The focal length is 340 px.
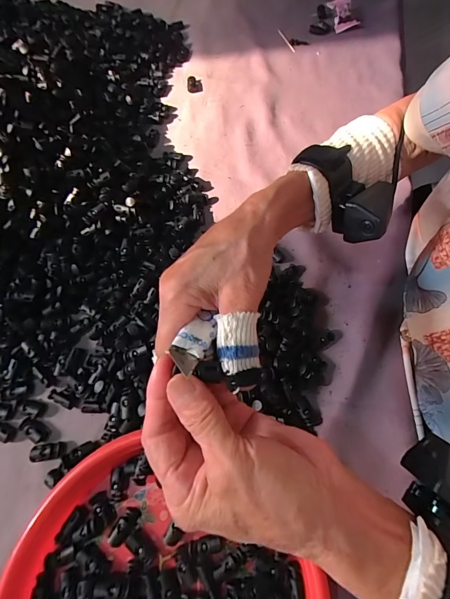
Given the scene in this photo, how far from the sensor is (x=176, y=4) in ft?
1.763

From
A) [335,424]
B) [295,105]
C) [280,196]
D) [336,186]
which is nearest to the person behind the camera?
[280,196]

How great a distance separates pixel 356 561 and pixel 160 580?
0.215m

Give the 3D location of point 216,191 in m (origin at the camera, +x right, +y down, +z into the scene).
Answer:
(-0.009, -0.149, 0.433)

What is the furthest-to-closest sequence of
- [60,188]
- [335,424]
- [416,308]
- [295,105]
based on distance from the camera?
[295,105]
[60,188]
[335,424]
[416,308]

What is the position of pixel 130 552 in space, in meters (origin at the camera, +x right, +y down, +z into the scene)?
(-0.075, 0.209, 0.344)

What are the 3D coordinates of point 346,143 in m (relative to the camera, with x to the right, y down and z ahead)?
(0.108, -0.140, 0.265)

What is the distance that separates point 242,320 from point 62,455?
27.0 cm

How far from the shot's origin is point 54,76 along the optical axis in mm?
425

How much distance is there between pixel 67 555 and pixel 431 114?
48.8cm

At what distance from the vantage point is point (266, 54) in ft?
1.599

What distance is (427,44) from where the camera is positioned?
1.140m

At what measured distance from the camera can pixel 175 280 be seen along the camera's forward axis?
210 mm

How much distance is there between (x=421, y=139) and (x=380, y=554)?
0.301 metres

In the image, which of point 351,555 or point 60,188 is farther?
point 60,188

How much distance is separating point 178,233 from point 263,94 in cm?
26.1

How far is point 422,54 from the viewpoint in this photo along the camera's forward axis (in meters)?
1.146

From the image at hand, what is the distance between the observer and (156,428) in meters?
0.202

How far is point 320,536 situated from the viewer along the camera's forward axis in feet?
0.588

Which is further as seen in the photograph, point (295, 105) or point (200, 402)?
point (295, 105)

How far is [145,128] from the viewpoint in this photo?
18.21 inches

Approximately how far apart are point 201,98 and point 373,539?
53.3 centimetres

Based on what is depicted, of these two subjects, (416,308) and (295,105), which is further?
(295,105)
